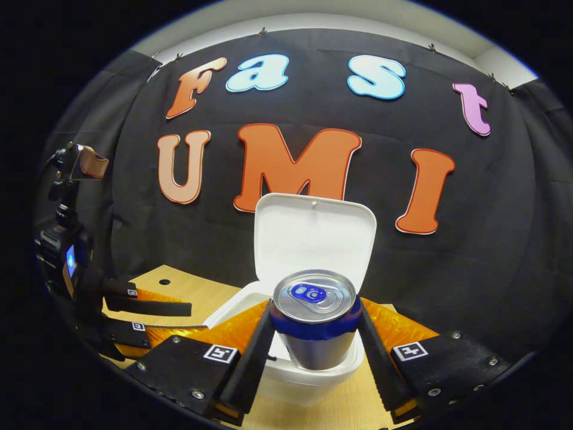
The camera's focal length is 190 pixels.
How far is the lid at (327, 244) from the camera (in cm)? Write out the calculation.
Real span ≈ 18.8 cm
Endpoints: (254, 244), (373, 244)
Span in the image = 373 - 254 = 119 px
Distance from the camera = focal length × real span / span in the image = 190 × 18.8 / 119 = 30.0 cm
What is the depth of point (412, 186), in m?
0.47
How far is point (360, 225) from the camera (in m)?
0.27
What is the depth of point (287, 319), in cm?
10.7
